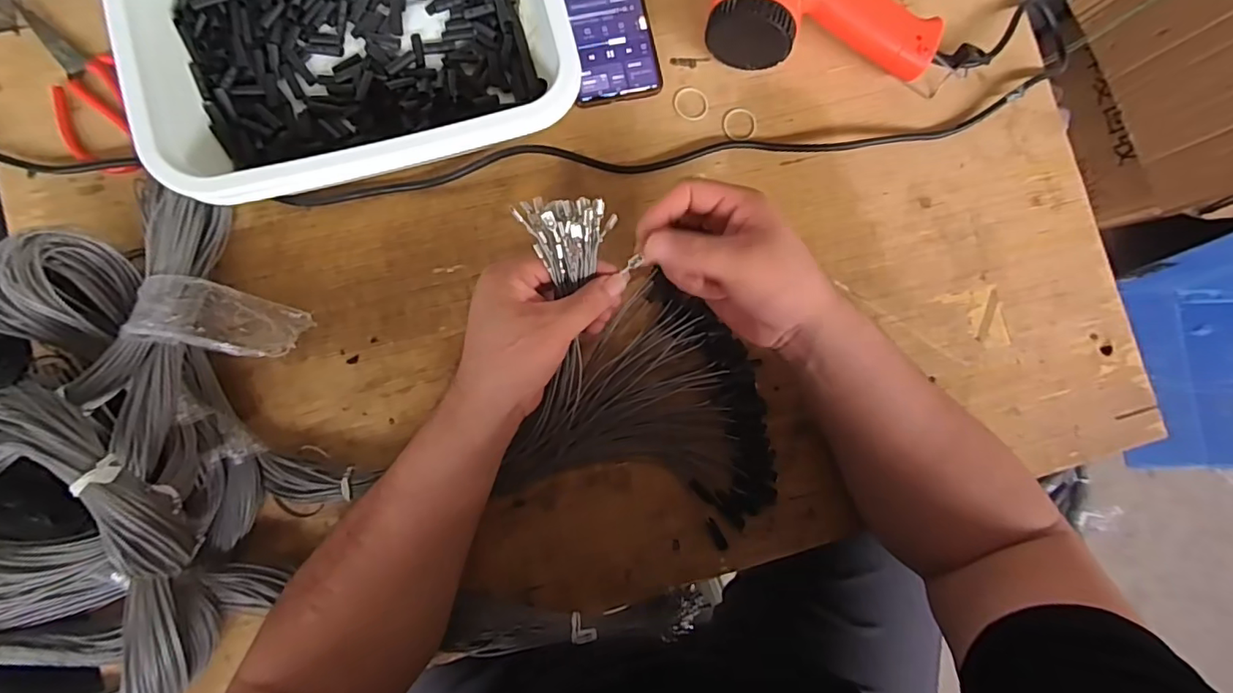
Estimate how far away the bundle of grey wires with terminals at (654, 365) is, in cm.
40.1
